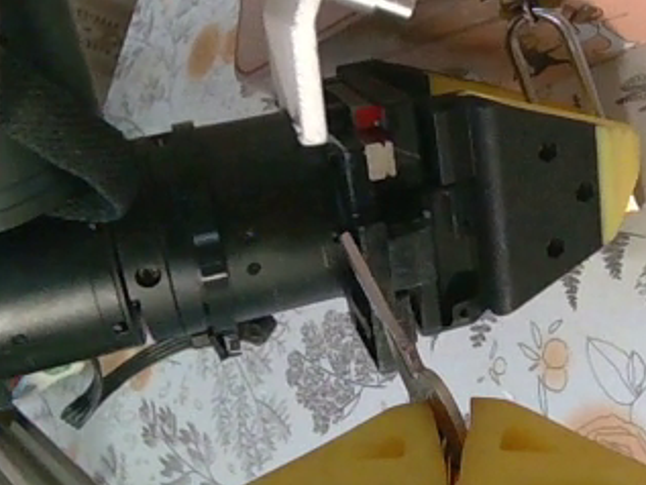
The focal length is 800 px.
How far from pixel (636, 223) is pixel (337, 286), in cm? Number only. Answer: 10.6
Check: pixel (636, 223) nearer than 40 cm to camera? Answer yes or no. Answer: Yes
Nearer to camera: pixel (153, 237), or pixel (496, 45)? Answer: pixel (153, 237)
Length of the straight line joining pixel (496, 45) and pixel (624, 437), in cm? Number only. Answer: 13.2
